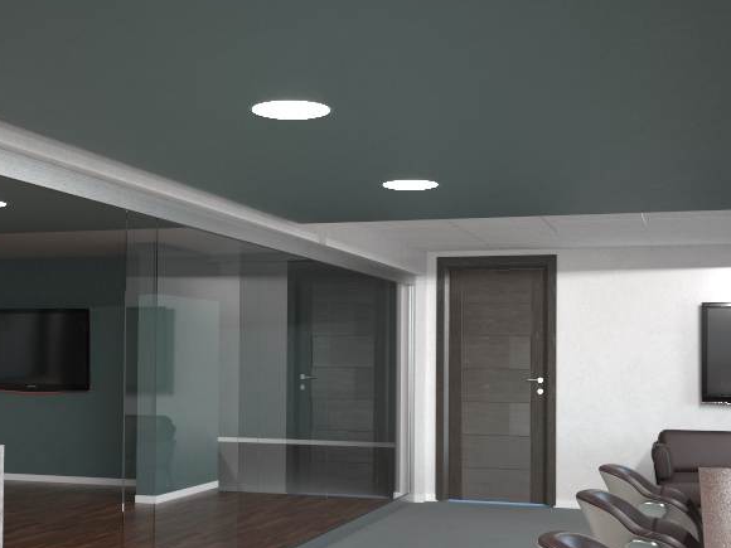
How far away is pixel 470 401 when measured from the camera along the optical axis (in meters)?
9.79

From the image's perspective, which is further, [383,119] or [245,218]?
[245,218]

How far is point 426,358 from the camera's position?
986cm

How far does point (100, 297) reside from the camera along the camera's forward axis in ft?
35.4

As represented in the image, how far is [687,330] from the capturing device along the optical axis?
929cm

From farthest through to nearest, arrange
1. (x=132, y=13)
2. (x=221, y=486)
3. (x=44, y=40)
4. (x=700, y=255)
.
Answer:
1. (x=700, y=255)
2. (x=221, y=486)
3. (x=44, y=40)
4. (x=132, y=13)

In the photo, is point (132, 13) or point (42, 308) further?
point (42, 308)

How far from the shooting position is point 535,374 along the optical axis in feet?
31.6

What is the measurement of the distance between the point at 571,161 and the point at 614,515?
4.62 feet

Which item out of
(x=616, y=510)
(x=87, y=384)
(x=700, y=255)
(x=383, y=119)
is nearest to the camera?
(x=383, y=119)

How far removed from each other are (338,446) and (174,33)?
5.24m

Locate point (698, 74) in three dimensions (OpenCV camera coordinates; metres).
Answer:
(0.91, -0.54, 3.14)

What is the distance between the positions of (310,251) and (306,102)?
3656 mm

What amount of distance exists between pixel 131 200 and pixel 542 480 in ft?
19.0

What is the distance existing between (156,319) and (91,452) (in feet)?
20.1

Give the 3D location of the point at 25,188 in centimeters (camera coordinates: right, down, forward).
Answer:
(-159, -40, 519)

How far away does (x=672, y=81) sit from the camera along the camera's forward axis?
3211 millimetres

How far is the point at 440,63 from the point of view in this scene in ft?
9.88

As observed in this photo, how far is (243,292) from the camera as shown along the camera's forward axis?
604 cm

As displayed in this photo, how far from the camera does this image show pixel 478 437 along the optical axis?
9.74 meters

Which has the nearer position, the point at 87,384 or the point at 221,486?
the point at 221,486

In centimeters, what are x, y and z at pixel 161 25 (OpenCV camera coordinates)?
(-48, -59, 266)

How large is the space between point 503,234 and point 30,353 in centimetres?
503
